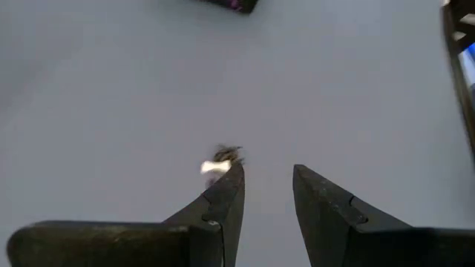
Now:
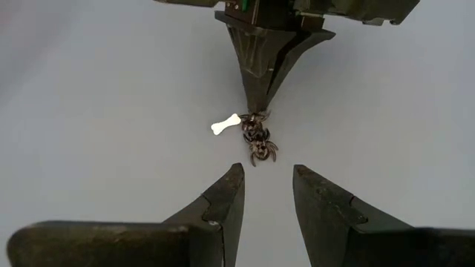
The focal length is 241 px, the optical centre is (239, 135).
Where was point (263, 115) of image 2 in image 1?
moved
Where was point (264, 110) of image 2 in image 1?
moved
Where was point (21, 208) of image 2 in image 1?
out of view
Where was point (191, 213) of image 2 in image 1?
on the gripper
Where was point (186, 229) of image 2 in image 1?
on the gripper
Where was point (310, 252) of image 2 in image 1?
on the gripper
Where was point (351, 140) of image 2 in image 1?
hidden
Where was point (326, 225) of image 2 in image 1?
on the gripper
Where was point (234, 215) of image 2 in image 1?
on the gripper
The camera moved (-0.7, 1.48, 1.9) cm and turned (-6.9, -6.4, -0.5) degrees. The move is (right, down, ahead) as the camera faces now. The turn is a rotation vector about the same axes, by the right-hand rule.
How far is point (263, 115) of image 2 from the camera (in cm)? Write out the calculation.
In image 1: it moved, so can't triangulate
Estimated depth ≈ 20.7 cm
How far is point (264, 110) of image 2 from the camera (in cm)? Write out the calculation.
In image 1: it moved, so can't triangulate
Estimated depth ≈ 20.0 cm
